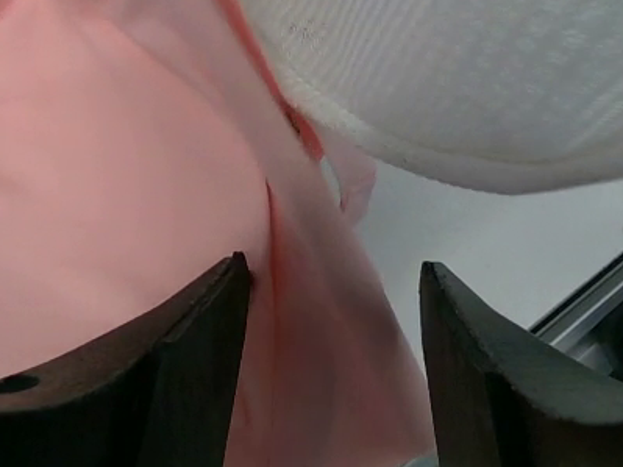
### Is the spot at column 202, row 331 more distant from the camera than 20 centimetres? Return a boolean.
False

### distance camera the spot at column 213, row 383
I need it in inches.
The depth is 4.7 inches.

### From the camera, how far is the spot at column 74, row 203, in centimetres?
Roughly 20.4 centimetres from the viewpoint.

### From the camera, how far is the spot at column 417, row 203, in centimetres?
I'd estimate 32.9 centimetres.

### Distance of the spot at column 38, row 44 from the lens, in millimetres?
Maybe 194 millimetres.

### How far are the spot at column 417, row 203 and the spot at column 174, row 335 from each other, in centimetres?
I get 24.7 centimetres.

